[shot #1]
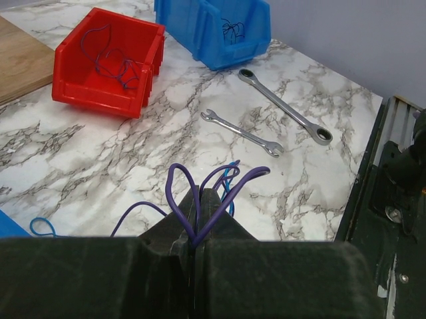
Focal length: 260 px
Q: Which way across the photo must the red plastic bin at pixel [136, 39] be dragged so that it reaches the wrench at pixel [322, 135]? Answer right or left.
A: right
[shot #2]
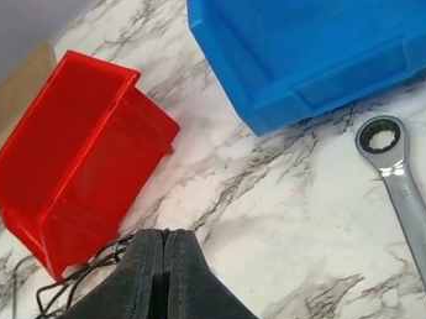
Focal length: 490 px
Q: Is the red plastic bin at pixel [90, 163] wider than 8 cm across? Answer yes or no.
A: Yes.
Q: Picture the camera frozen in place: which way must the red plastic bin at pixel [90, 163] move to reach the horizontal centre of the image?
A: right
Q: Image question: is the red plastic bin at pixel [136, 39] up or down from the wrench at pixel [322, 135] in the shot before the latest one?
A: up
